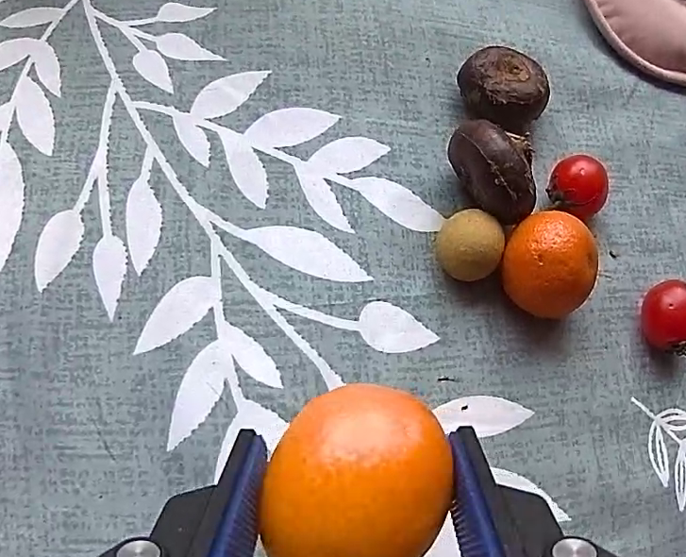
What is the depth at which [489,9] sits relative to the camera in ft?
0.907

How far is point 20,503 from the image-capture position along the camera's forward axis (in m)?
0.159

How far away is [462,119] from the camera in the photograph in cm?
25.1

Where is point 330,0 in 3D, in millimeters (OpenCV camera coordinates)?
(-6, -135, 260)

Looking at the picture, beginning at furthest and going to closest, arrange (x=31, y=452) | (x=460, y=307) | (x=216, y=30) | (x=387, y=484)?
(x=216, y=30)
(x=460, y=307)
(x=31, y=452)
(x=387, y=484)

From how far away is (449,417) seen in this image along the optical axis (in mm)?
199

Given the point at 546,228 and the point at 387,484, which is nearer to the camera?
the point at 387,484

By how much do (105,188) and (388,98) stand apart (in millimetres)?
124

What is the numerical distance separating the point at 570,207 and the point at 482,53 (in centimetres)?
7.9

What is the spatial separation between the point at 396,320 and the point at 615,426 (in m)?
0.099

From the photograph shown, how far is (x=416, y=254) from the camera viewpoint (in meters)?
0.221

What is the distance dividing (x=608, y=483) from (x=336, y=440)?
0.149 meters

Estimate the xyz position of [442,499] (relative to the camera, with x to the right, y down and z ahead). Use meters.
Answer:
(0.019, 0.042, 0.104)

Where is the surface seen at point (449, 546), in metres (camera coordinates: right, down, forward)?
(0.036, 0.091, 0.180)

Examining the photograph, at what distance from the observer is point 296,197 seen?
0.220 meters

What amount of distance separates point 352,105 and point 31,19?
0.519ft

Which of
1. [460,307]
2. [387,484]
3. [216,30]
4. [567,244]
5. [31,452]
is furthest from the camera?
[216,30]

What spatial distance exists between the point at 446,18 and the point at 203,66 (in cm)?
12.3

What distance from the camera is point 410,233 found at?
22.3 centimetres

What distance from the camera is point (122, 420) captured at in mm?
178

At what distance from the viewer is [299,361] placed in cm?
19.6

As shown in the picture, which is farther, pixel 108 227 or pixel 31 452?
pixel 108 227

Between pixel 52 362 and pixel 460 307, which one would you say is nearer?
pixel 52 362
